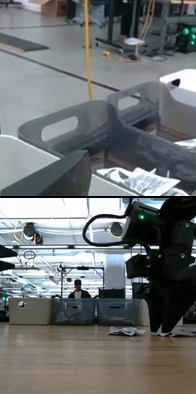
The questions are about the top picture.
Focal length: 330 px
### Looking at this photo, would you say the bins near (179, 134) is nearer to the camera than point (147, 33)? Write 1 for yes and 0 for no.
1

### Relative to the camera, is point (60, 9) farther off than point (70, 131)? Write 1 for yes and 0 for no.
1

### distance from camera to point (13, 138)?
Around 0.32 metres.

